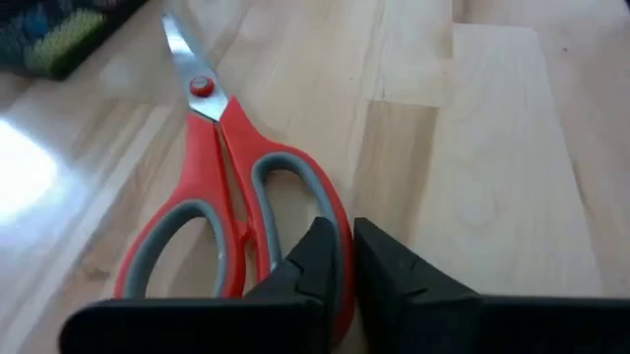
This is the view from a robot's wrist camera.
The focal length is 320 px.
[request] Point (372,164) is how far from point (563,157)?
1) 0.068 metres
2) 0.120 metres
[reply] 1)
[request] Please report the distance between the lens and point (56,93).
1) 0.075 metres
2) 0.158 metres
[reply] 2)
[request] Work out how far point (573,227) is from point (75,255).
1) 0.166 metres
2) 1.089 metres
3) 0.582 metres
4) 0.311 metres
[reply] 1)
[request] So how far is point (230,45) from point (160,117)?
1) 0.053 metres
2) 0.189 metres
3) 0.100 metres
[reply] 1)
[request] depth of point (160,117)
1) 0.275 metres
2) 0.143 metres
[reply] 2)
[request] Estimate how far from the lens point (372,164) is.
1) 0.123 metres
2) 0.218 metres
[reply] 1)
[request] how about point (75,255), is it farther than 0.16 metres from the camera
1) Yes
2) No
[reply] 2)
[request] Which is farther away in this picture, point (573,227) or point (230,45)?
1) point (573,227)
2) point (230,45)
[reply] 2)
